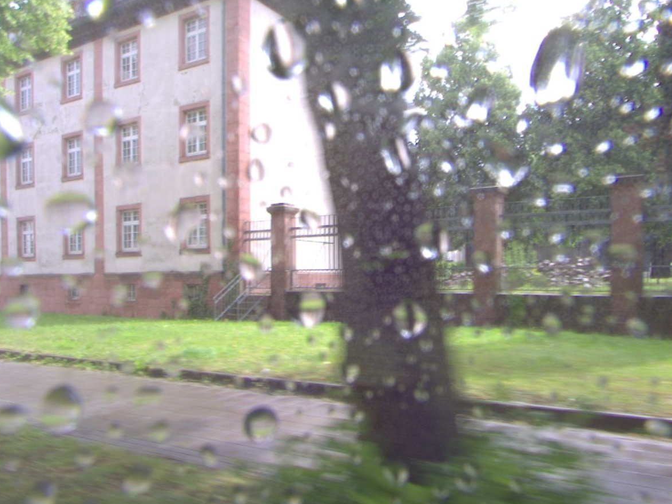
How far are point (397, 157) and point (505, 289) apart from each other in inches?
519

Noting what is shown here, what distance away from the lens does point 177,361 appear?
882cm

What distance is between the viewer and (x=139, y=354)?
31.4 feet

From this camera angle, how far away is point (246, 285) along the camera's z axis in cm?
1980

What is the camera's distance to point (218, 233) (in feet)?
66.9

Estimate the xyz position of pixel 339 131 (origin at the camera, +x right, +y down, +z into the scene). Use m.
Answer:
(0.02, -0.52, 2.54)

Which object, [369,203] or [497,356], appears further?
[497,356]

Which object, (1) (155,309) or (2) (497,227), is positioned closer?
(2) (497,227)

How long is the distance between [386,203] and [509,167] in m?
29.5

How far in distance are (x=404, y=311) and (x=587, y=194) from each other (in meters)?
27.1

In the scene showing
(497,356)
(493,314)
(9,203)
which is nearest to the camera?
(497,356)

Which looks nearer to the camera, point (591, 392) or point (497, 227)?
point (591, 392)

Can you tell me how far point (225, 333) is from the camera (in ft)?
41.2

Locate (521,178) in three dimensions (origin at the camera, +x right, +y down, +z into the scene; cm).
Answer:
(1052, -399, 3192)

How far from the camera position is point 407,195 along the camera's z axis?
8.06 feet

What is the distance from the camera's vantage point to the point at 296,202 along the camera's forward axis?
73.8 ft

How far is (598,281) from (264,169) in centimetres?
1220

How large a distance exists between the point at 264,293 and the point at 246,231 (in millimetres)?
2240

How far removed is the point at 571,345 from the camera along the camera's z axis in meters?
10.1

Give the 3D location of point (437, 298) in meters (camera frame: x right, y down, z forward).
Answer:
(0.44, 0.20, 2.43)

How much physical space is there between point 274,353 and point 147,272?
14473 millimetres

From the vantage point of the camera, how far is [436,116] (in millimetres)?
2463

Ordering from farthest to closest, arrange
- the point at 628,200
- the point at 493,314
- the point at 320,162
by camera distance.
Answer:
the point at 493,314
the point at 628,200
the point at 320,162
